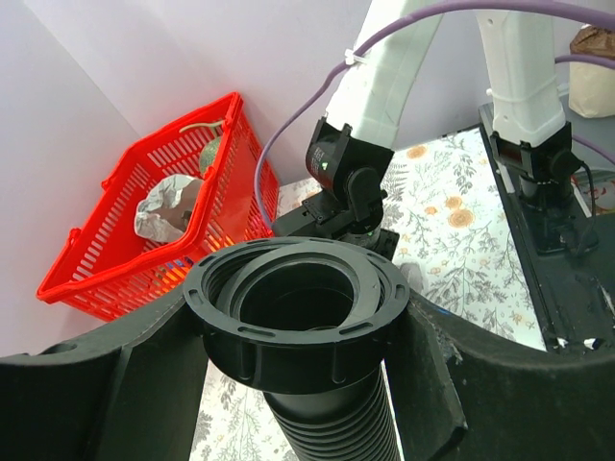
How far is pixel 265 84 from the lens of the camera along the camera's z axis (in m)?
0.781

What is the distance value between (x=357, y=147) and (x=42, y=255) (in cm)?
62.2

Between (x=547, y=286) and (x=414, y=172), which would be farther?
(x=414, y=172)

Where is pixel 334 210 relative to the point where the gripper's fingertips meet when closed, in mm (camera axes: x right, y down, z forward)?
(37, -42, 239)

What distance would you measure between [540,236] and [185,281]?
21.37 inches

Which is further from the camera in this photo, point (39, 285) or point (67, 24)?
point (67, 24)

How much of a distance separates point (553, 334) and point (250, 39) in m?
0.690

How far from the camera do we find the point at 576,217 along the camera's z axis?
51.2 centimetres

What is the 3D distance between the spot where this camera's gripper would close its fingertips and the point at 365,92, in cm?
24.5

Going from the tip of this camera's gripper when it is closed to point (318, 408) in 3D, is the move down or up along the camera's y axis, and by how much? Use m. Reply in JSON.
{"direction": "down", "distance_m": 0.036}

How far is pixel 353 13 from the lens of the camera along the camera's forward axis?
0.665 metres

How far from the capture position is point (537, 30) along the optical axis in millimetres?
372

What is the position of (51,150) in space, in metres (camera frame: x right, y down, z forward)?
(-0.482, -0.162, 0.723)

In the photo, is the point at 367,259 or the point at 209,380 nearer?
the point at 367,259

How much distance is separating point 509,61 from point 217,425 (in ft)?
2.001

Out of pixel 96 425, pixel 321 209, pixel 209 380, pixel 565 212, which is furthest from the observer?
pixel 209 380

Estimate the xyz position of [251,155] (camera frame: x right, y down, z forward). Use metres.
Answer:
(-0.101, -0.164, 0.787)

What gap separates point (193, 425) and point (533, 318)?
470mm

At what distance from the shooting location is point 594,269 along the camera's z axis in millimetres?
463

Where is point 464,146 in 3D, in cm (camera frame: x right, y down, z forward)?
(31.6, -16.8, 71.9)

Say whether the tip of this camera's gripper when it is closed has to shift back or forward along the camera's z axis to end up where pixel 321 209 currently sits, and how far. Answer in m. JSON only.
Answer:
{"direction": "forward", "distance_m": 0.248}

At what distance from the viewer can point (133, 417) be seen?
0.075 metres

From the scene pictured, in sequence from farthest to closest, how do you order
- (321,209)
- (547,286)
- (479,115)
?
(479,115) > (547,286) > (321,209)

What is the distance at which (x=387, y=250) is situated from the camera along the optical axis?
49.7 centimetres

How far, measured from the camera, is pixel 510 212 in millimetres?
570

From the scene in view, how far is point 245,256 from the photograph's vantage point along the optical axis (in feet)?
0.468

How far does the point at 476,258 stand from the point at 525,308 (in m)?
0.101
